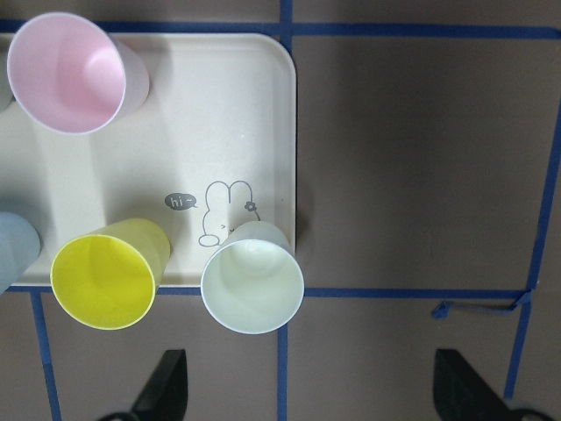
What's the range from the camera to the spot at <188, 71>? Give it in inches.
13.2 inches
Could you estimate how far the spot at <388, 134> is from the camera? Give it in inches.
13.9 inches
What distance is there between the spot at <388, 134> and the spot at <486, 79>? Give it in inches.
3.6 inches
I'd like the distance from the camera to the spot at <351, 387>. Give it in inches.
16.6 inches
